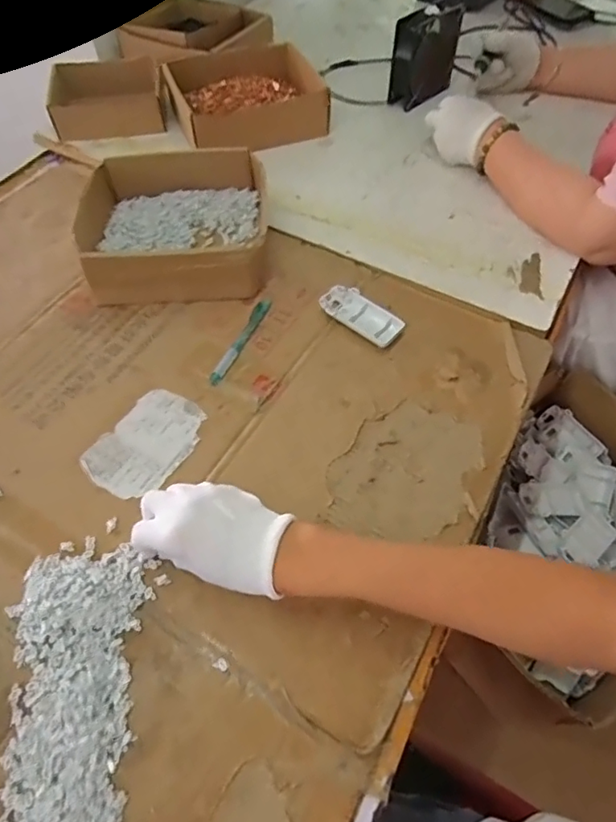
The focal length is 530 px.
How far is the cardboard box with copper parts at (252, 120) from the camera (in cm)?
81.0
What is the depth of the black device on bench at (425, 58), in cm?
83.0
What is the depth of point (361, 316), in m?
0.593
